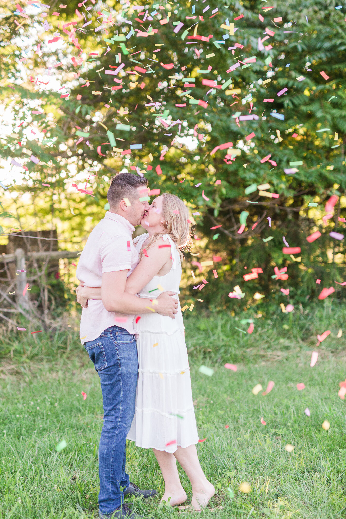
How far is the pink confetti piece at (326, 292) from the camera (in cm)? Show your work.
Edge pixels: (318, 297), (333, 287)
Physical size ≈ 31.4 cm
Size in pixels = √((333 − 318)² + (297 − 287)²) = 18 px
Focal length ≈ 400 px
Depth = focal length × physical size / size in pixels = 400 × 31.4 / 18 = 697.8 cm
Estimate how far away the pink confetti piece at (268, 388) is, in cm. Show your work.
Edge pixels: (272, 381), (264, 395)
Physical size ≈ 18.2 cm
Size in pixels = √((272 − 264)² + (395 − 381)²) = 16 px
Depth = focal length × physical size / size in pixels = 400 × 18.2 / 16 = 455.0 cm
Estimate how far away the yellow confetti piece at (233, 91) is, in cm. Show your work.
Edge pixels: (224, 92), (241, 91)
Physical size ≈ 20.1 cm
Size in pixels = √((241 − 224)² + (92 − 91)²) = 17 px
Depth = focal length × physical size / size in pixels = 400 × 20.1 / 17 = 472.9 cm
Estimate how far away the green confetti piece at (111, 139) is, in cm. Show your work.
Edge pixels: (108, 130), (114, 146)
Physical size ≈ 17.6 cm
Size in pixels = √((114 − 108)² + (146 − 130)²) = 17 px
Depth = focal length × physical size / size in pixels = 400 × 17.6 / 17 = 414.1 cm
